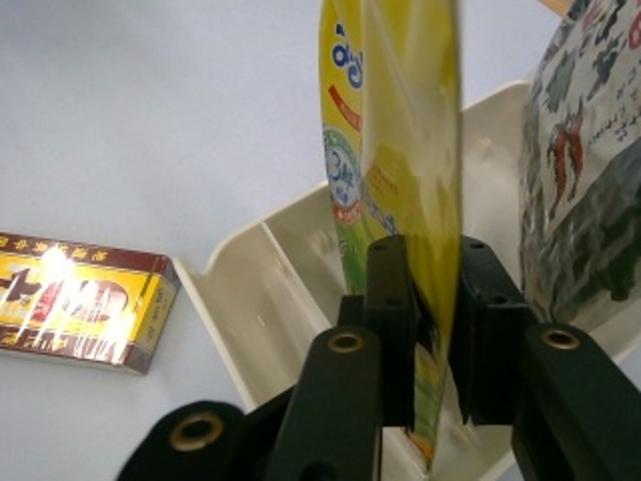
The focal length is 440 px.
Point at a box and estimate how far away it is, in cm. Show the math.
Location: (69, 301)
Edges: (57, 360), (74, 243)
Span in the image = sqrt((74 - 57)^2 + (360 - 243)^2) = 118 px
Physical span ≈ 6.2 cm
Distance = focal length * physical span / span in the image = 440 * 6.2 / 118 = 23.1 cm
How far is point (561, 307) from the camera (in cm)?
15.4
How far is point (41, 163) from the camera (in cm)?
28.1
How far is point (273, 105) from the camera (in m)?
0.31
